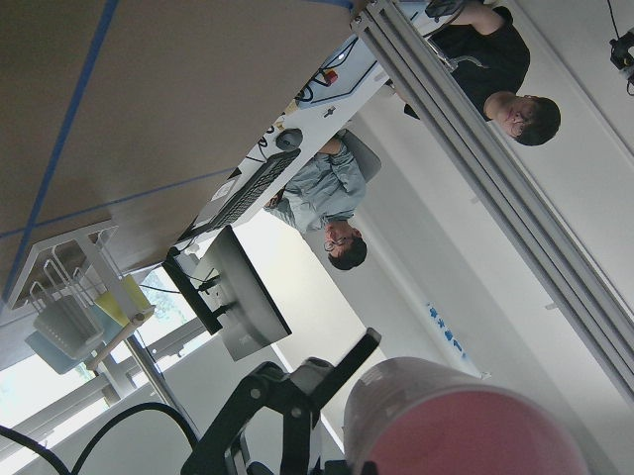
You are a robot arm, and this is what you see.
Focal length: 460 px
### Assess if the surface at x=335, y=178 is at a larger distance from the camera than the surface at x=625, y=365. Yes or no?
yes

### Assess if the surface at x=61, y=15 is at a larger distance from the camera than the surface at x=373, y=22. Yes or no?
no

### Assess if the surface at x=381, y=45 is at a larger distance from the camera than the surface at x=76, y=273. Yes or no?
no

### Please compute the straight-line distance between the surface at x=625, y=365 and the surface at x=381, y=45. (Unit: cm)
around 52.7 cm

